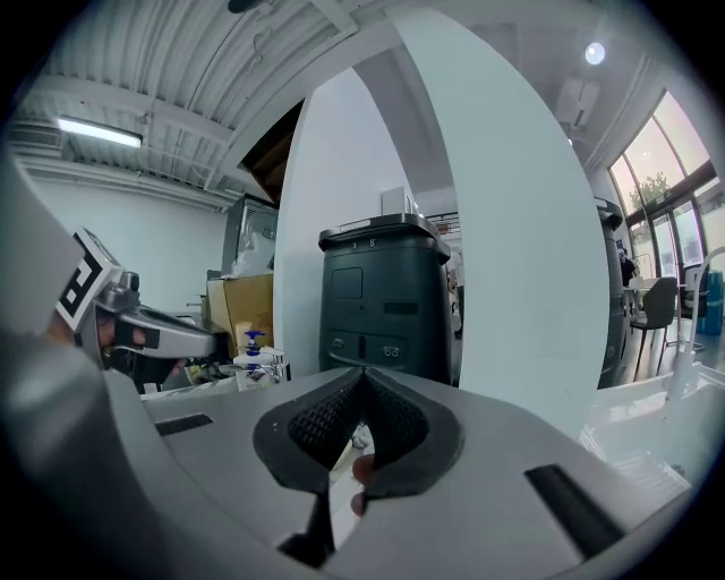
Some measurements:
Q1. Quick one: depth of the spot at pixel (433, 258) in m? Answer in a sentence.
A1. The spot at pixel (433, 258) sits about 0.61 m away.

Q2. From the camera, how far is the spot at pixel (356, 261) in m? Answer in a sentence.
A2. It's roughly 0.68 m from the lens.

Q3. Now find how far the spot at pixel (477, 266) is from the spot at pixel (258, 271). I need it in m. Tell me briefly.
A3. Roughly 1.73 m in a straight line.

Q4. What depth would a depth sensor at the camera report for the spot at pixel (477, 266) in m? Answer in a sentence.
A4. That's 0.20 m.

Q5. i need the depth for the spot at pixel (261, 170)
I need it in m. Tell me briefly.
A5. Approximately 1.90 m.

